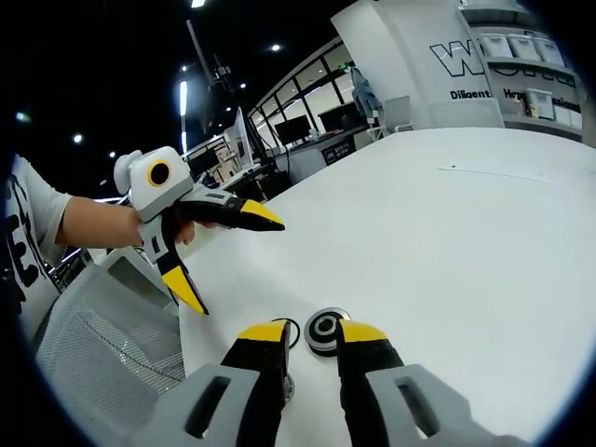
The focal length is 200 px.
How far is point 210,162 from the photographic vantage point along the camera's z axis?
10.084ft

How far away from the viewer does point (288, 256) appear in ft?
0.998

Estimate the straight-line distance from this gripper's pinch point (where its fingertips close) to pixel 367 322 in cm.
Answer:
6.1

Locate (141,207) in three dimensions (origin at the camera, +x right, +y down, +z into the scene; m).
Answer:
(-0.170, -0.022, 0.149)

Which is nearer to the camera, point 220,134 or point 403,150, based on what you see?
point 403,150

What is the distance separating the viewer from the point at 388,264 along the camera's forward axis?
8.06 inches

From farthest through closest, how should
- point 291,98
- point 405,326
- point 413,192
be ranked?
point 291,98, point 413,192, point 405,326

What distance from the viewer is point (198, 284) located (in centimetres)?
33.7

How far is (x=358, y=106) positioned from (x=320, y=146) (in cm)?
80.9

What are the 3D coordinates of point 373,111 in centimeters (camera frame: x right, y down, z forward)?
(78.9, -139.2, 194.3)

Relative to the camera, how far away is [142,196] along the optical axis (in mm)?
147

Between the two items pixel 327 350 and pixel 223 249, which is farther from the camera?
pixel 223 249

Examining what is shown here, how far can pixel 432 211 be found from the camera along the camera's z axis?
245mm

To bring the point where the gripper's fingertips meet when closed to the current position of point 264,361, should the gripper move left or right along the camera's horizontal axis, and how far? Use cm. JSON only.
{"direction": "left", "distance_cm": 2.1}

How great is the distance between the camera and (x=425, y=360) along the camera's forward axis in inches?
3.96

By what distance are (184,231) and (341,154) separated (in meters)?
2.195

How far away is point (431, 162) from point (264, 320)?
486 millimetres

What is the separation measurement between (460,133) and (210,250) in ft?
3.190

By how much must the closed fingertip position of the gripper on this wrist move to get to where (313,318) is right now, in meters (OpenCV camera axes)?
(0.002, 0.017, 0.035)

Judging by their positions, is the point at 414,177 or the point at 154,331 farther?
the point at 414,177

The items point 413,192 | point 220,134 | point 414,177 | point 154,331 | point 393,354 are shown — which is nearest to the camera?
point 393,354

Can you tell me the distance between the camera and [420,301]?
147 mm

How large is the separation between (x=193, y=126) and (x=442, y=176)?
4946mm

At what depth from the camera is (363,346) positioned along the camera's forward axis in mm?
73

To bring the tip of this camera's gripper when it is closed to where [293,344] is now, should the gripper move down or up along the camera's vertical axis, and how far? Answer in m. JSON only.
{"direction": "down", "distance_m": 0.046}

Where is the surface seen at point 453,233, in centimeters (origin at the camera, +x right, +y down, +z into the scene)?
(17.7, 0.5, 19.3)

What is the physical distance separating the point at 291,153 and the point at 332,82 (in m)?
1.975
